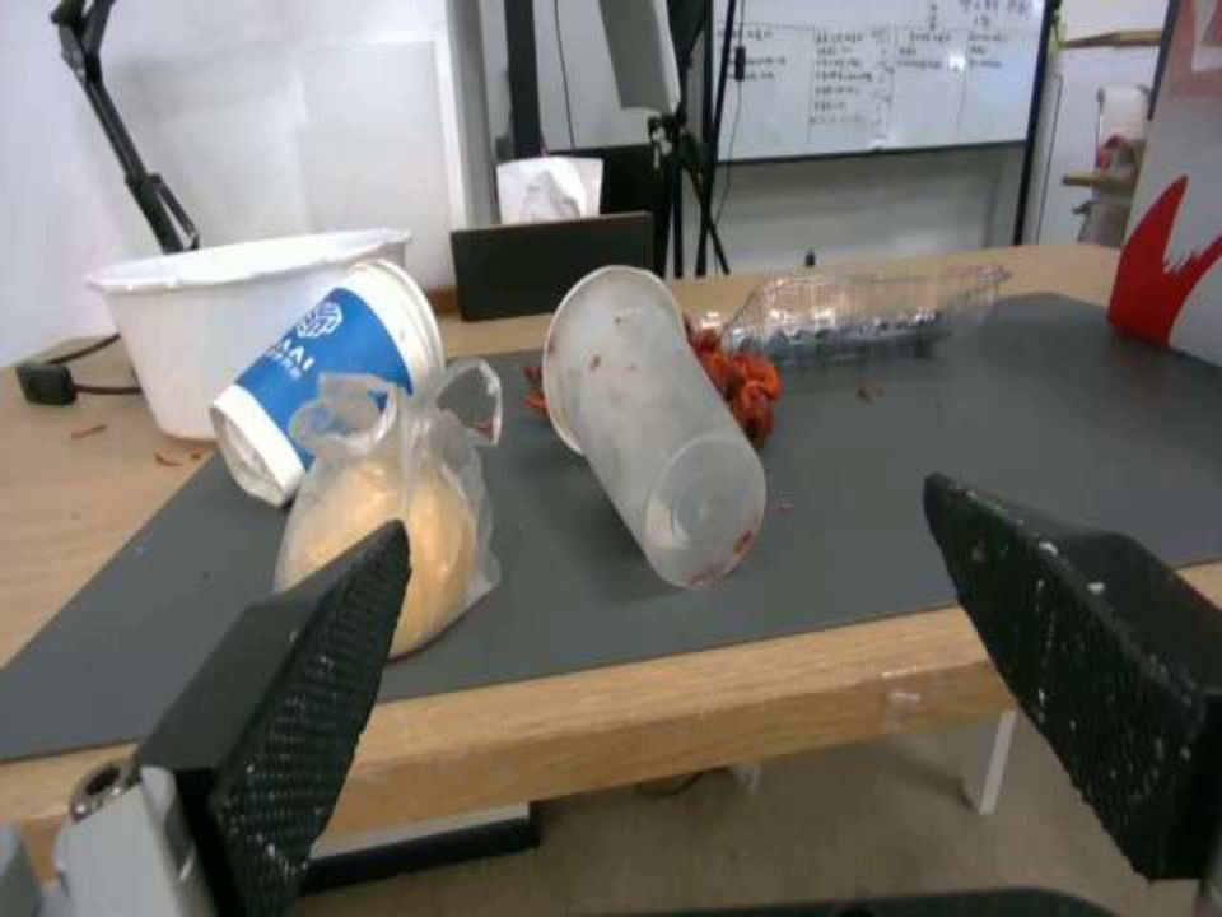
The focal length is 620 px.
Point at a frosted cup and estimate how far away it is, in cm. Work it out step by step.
Position in the image: (634, 403)
Opposite edges: (589, 460), (717, 393)
Apparent span = √((717 − 589)² + (460 − 393)²) = 144 px
True span ≈ 6.6 cm
Depth = focal length × true span / apparent span = 620 × 6.6 / 144 = 28.4 cm
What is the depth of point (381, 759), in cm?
20.5
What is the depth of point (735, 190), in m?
2.739
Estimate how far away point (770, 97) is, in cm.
242.3
